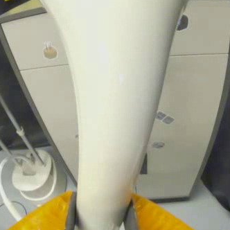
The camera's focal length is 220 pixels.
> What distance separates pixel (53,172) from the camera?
I'd say 51.0 cm.
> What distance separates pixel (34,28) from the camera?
I'd say 18.5 cm.
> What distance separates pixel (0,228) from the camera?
I'd say 48.0 cm.
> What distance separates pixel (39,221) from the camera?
I'd say 9.7 cm.
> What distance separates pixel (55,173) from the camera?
I'd say 51.5 cm.
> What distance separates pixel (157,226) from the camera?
I'd say 9.5 cm.
